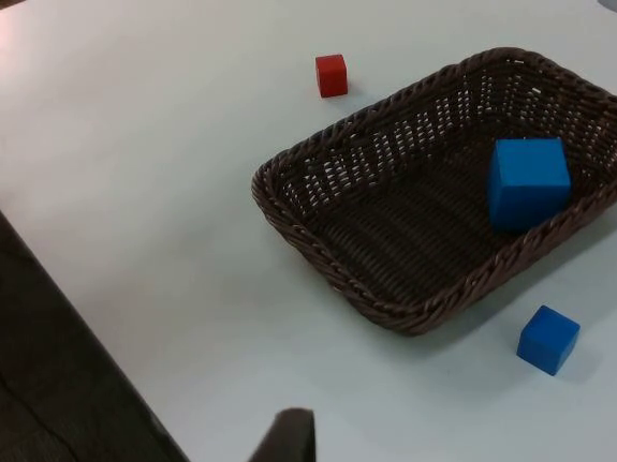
If the photo were rotated 90 degrees clockwise, would the small red block located at (332, 74) appear below or above the small blue block located at (546, 340)?
above
Rotate this image 180 degrees: would the small red block located at (332, 74) then appear lower than the large blue block located at (527, 180)?
yes
If each object's y is its pixel distance from the top edge of the image, which is farther from zero, the large blue block located at (527, 180) or the small blue block located at (546, 340)?
the small blue block
Moving the small blue block located at (546, 340) and the small red block located at (332, 74) only sideways so that one eclipses the other as seen from the camera, which gets eclipsed, the small red block located at (332, 74) or the small blue block located at (546, 340)?
the small red block
Would the small red block located at (332, 74) have to move leftward in the image to sit directly above or below the large blue block located at (527, 180)?
no
Using a camera frame where z increases straight out from the lens, is the z value of the small red block located at (332, 74) larger than that of the small blue block located at (546, 340)?
yes
